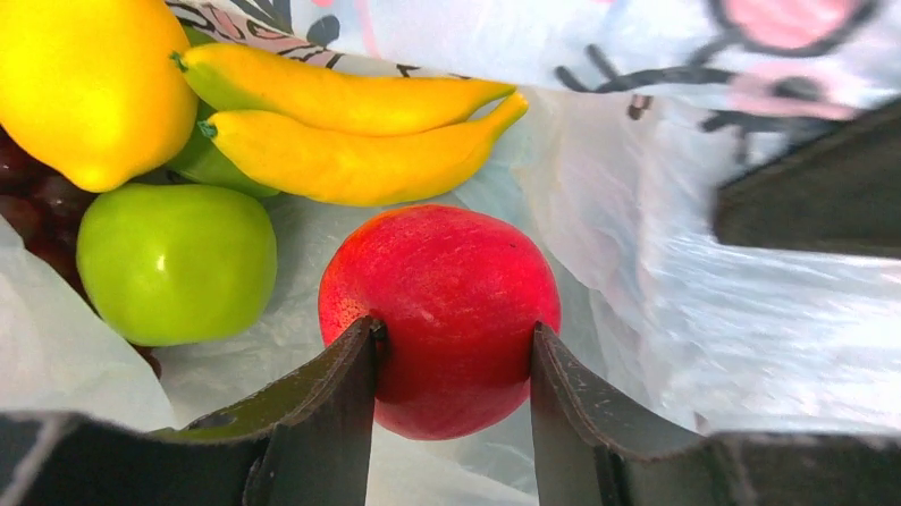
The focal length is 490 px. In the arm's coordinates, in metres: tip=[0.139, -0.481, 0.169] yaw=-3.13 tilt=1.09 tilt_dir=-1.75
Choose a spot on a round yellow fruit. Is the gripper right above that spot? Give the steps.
Round yellow fruit: pixel (90, 78)
Where the gripper would land: (459, 332)
Offset right in the picture ≈ -0.120 m
Offset up in the picture ≈ 0.085 m
Picture right, in the arm's axes = (cos(yaw), sin(yaw)) = (cos(-3.13), sin(-3.13)) = (-1.000, -0.012)
Picture up, in the arm's axes = (-sin(yaw), cos(yaw)) = (0.012, -1.000)
Move = offset right × picture right + offset up × picture up = -0.120 × (-1.000, -0.012) + 0.085 × (0.012, -1.000) = (0.121, -0.084) m
New position = tip + move = (0.139, -0.481) + (0.121, -0.084) = (0.260, -0.565) m
Distance to move = √(0.121² + (-0.084)²) = 0.147 m
Lined up (within 0.02 m)? 0.147 ≥ 0.02, so no
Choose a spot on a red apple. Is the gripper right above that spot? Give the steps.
Red apple: pixel (441, 306)
Where the gripper would land: (459, 332)
Offset right in the picture ≈ -0.011 m
Offset up in the picture ≈ 0.006 m
Picture right, in the arm's axes = (cos(yaw), sin(yaw)) = (cos(-3.13), sin(-3.13)) = (-1.000, -0.012)
Picture up, in the arm's axes = (-sin(yaw), cos(yaw)) = (0.012, -1.000)
Move = offset right × picture right + offset up × picture up = -0.011 × (-1.000, -0.012) + 0.006 × (0.012, -1.000) = (0.011, -0.006) m
New position = tip + move = (0.139, -0.481) + (0.011, -0.006) = (0.150, -0.487) m
Distance to move = √(0.011² + (-0.006)²) = 0.013 m
Lined up (within 0.02 m)? 0.013 < 0.02, so yes
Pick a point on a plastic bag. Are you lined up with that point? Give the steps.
Plastic bag: pixel (738, 340)
Where the gripper would land: (459, 332)
Offset right in the picture ≈ 0.038 m
Offset up in the picture ≈ -0.003 m
Picture right, in the arm's axes = (cos(yaw), sin(yaw)) = (cos(-3.13), sin(-3.13)) = (-1.000, -0.012)
Picture up, in the arm's axes = (-sin(yaw), cos(yaw)) = (0.012, -1.000)
Move = offset right × picture right + offset up × picture up = 0.038 × (-1.000, -0.012) + (-0.003) × (0.012, -1.000) = (-0.038, 0.003) m
New position = tip + move = (0.139, -0.481) + (-0.038, 0.003) = (0.101, -0.478) m
Distance to move = √((-0.038)² + 0.003²) = 0.038 m
Lined up (within 0.02 m)? 0.038 ≥ 0.02, so no
